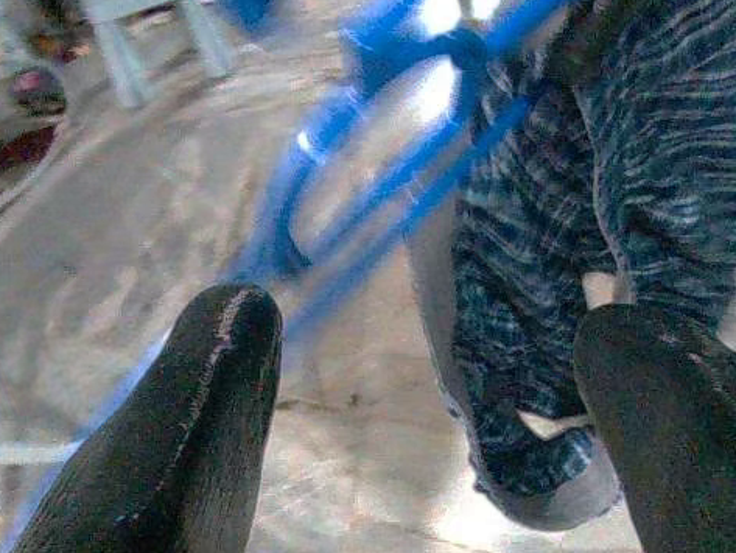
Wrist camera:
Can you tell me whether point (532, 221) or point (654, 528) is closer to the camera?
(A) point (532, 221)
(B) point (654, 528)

B

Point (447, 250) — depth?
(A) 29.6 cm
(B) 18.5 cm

A

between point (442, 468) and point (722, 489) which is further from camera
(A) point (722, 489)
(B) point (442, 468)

B

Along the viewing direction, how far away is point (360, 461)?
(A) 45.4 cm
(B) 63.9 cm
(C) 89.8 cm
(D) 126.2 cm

C

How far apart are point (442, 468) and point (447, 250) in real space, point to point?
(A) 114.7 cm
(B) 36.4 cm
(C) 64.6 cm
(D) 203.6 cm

C

